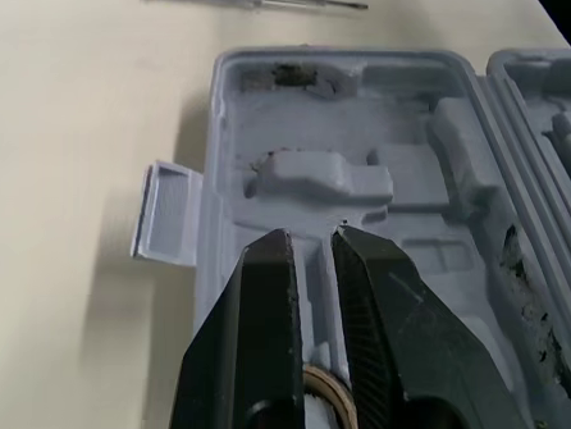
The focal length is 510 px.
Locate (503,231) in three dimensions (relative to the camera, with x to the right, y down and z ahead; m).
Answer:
(0.082, 0.006, 0.190)

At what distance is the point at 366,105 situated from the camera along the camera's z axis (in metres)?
0.24

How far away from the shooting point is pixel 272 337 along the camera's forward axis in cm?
6.6

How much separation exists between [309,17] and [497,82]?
115 mm

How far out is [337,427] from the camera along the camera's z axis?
0.14 meters

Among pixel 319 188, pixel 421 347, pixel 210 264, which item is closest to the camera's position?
pixel 421 347

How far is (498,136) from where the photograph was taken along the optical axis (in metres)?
0.21

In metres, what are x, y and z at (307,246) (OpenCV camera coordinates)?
(0.008, 0.012, 0.185)

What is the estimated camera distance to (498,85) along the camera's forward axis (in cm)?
23.1

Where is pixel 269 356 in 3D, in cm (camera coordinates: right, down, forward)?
(-0.2, 1.8, 6.4)

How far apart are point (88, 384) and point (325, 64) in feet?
0.57

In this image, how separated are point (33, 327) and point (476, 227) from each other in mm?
164

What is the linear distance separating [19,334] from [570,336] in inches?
6.98

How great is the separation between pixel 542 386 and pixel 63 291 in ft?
0.52

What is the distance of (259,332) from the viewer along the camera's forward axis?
2.63 inches

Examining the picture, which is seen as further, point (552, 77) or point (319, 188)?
point (552, 77)

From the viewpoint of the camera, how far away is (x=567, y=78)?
245mm

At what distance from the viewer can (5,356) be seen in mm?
158

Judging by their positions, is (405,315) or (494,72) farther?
(494,72)

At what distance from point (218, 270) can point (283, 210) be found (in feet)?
0.13

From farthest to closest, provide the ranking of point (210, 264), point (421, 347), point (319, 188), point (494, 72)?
point (494, 72), point (319, 188), point (210, 264), point (421, 347)

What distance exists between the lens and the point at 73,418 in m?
0.15

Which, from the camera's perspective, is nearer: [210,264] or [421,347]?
[421,347]
